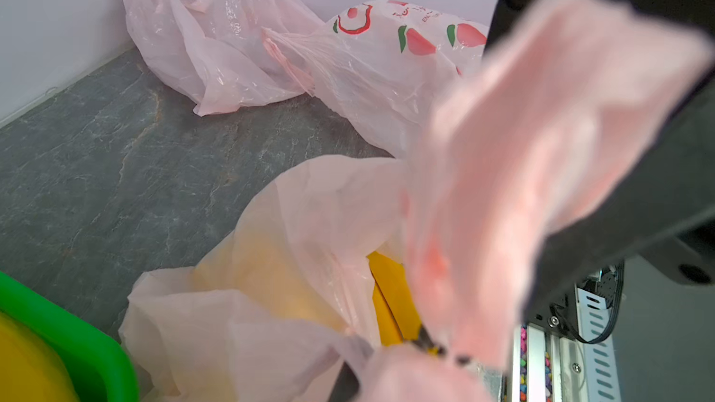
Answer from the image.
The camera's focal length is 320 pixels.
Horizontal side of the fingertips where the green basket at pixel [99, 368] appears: left
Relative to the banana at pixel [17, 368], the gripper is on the right.
